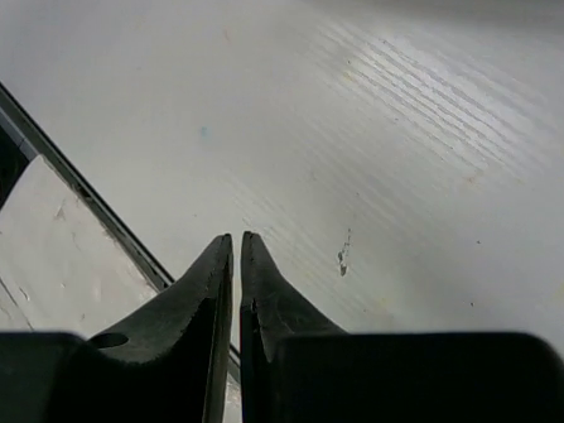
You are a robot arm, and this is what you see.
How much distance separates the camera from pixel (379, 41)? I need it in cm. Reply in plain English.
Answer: The depth is 23.5 cm.
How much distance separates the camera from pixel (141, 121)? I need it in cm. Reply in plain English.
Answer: The depth is 29.4 cm.
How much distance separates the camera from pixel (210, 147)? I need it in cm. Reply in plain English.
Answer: The depth is 27.1 cm.
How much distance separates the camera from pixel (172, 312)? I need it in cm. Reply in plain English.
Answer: The depth is 8.7 cm.
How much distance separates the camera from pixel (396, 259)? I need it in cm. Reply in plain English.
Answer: The depth is 22.4 cm.
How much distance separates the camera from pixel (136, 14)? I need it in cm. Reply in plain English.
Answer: The depth is 30.3 cm.
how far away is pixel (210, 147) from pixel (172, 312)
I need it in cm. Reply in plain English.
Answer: I'd say 19.3 cm.
